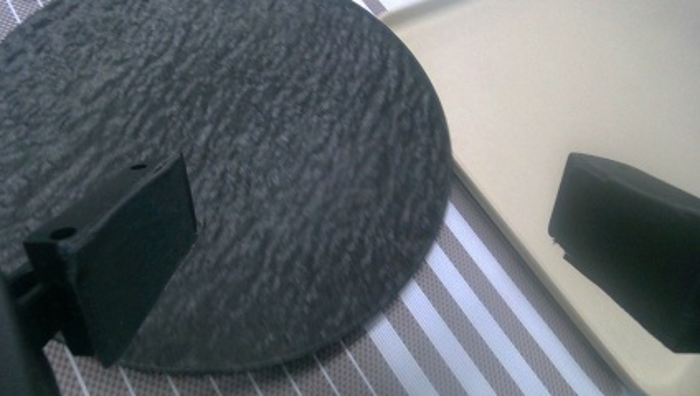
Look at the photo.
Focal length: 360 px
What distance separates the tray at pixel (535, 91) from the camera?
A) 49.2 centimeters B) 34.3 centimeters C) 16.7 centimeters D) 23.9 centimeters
D) 23.9 centimeters
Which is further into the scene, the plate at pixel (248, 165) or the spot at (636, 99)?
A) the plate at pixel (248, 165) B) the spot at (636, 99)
B) the spot at (636, 99)
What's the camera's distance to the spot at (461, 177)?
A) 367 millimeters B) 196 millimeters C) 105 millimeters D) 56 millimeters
B) 196 millimeters
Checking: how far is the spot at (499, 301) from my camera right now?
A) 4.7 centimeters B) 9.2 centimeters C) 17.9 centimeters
C) 17.9 centimeters
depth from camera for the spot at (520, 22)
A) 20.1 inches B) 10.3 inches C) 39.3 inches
B) 10.3 inches
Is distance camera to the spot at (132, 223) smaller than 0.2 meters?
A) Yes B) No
A) Yes
